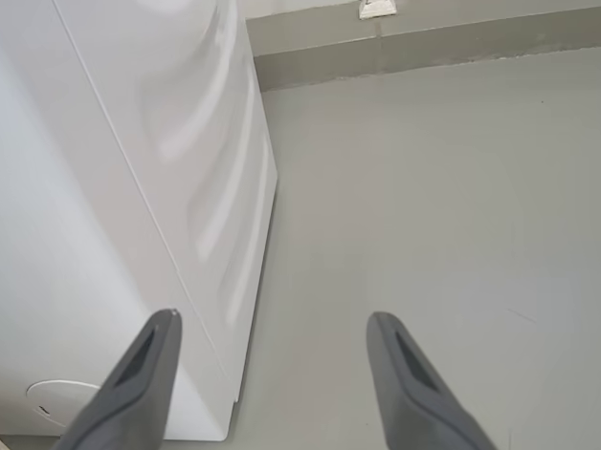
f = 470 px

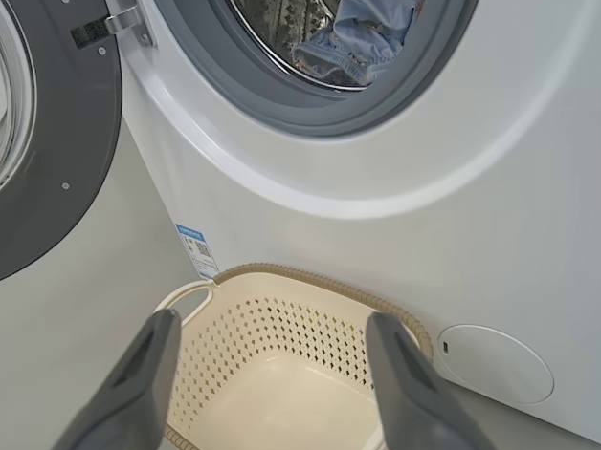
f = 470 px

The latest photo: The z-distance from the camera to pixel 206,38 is 47cm.
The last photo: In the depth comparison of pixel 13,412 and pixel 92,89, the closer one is pixel 92,89.
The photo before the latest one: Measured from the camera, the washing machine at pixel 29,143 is 20cm away.
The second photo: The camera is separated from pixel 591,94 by 27cm.
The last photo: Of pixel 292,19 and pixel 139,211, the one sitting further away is pixel 139,211.
